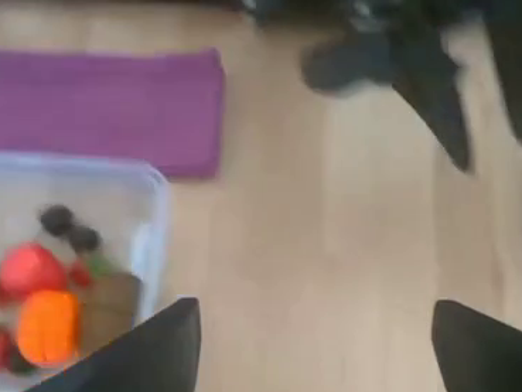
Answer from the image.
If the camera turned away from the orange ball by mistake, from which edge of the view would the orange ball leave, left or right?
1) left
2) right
1)
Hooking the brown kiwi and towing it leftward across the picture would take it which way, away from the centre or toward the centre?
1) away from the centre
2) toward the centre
1)
